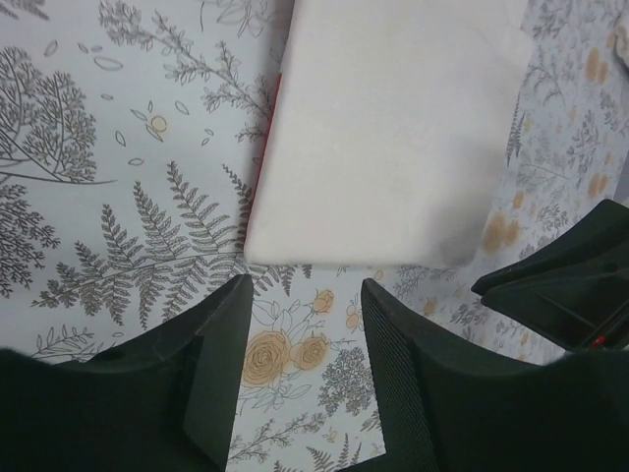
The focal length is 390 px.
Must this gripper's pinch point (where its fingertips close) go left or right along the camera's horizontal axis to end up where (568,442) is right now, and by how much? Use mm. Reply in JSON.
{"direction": "right", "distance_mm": 26}

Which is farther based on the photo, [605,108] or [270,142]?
[605,108]

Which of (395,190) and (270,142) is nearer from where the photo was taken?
(270,142)

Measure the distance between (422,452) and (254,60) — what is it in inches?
7.80

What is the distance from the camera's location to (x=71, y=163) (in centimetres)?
16.7

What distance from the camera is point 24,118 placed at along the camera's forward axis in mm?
154

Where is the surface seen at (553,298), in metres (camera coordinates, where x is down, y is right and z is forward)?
(0.038, 0.160, 0.248)

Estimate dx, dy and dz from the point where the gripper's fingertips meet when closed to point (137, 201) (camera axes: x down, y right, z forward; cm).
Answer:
(-3.7, -8.1, 3.7)

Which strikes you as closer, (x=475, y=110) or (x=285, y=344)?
(x=285, y=344)

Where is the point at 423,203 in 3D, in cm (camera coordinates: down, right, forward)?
(-2.9, 9.1, 30.2)

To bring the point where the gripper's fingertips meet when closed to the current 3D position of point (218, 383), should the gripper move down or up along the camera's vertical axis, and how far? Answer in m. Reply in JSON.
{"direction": "down", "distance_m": 0.019}

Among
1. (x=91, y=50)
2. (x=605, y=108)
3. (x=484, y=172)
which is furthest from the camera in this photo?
(x=605, y=108)

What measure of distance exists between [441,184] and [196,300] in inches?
8.32

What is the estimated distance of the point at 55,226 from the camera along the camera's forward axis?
16.8 centimetres

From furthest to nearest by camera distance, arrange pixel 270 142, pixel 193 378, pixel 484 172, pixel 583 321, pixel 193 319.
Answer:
pixel 484 172 > pixel 583 321 > pixel 270 142 > pixel 193 319 > pixel 193 378

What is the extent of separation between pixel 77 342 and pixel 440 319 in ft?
1.042

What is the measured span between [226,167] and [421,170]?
6.05 inches

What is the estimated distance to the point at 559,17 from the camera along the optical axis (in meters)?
0.395

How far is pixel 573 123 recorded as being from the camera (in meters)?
0.473

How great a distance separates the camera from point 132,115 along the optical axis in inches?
6.96

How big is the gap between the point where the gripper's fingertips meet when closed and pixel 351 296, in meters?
0.153

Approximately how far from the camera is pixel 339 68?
0.230 metres

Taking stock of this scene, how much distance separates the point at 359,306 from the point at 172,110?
0.641 ft

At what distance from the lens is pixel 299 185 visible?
22.8 centimetres

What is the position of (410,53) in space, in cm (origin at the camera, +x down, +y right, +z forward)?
(-12.6, 7.0, 25.9)

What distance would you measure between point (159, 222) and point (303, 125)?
0.097 metres

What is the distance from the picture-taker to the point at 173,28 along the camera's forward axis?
7.05 inches
